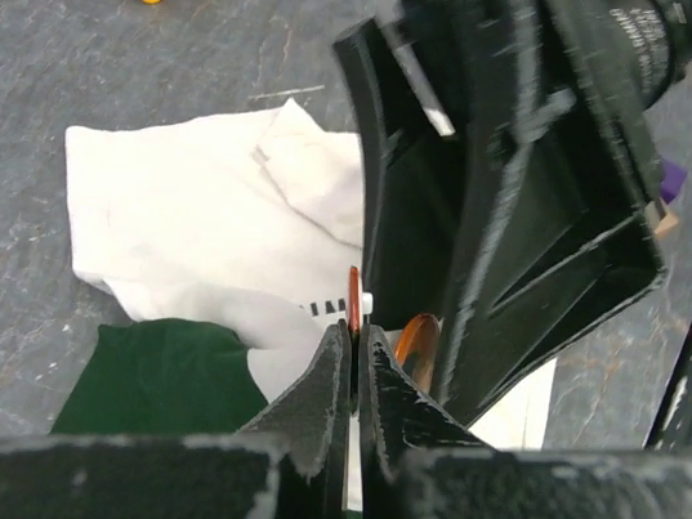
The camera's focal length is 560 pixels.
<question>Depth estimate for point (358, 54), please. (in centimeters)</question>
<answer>About 18.2 cm from the camera.</answer>
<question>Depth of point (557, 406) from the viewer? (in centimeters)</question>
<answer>Close to 38.2 cm.</answer>
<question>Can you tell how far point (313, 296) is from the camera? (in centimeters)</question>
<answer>Its depth is about 40.7 cm.</answer>
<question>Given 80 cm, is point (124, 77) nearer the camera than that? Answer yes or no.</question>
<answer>yes</answer>
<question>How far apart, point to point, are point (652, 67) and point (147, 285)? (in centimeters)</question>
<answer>Around 34.0 cm.</answer>
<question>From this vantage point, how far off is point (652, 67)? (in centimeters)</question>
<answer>About 16.8 cm.</answer>
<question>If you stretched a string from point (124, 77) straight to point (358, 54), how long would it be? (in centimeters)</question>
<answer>Around 38.1 cm, point to point.</answer>
